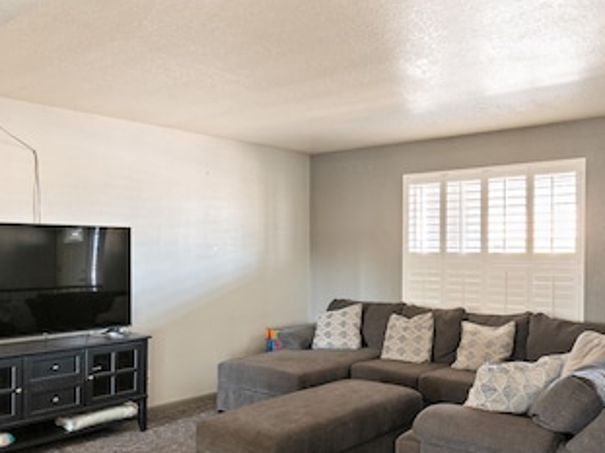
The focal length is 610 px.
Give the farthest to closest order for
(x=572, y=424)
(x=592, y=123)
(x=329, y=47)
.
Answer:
(x=592, y=123)
(x=329, y=47)
(x=572, y=424)

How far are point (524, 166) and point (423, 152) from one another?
3.49ft

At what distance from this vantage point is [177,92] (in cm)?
431

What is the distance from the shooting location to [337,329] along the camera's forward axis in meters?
5.87

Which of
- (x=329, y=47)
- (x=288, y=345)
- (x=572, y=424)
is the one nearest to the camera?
(x=572, y=424)

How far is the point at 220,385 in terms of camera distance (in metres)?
5.20

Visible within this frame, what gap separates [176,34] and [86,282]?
7.17ft

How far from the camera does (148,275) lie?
17.6 ft

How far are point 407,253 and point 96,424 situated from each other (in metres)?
3.28

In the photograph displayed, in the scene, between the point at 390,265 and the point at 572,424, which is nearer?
the point at 572,424

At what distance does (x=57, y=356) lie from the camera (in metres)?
4.17

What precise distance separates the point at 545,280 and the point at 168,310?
10.9 feet

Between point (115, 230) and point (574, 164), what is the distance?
3740 millimetres

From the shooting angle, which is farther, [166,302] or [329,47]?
[166,302]

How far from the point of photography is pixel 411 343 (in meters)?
5.37

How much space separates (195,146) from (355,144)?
1.64 metres

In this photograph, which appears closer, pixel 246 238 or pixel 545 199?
pixel 545 199

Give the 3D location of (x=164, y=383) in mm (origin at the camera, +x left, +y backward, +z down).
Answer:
(1223, -5406, 1412)

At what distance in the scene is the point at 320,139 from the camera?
19.9ft

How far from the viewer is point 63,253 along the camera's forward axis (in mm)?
4427

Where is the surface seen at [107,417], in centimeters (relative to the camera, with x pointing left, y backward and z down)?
(142, -444, 140)

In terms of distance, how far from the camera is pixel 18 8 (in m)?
2.20

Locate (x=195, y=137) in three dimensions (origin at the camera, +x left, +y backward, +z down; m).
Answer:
(0.99, -5.85, -0.82)
